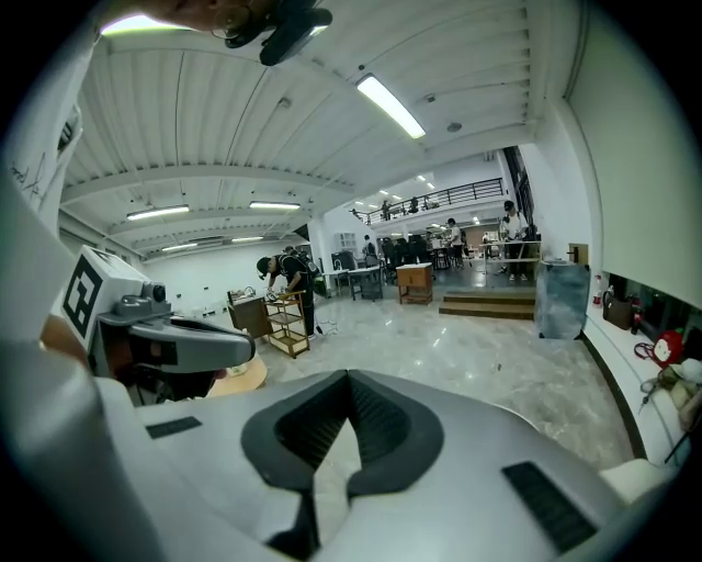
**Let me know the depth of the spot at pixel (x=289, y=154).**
Roughly 2.03 metres

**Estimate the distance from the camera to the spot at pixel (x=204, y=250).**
Roughly 4.25 metres

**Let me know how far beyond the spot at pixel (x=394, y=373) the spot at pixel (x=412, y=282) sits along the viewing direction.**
Roughly 1.59 metres

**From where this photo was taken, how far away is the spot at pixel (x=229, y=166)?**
Roughly 1.83 metres

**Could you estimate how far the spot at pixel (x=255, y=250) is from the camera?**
Roughly 5.05 metres

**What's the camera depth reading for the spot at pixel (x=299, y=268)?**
Roughly 2.12 metres

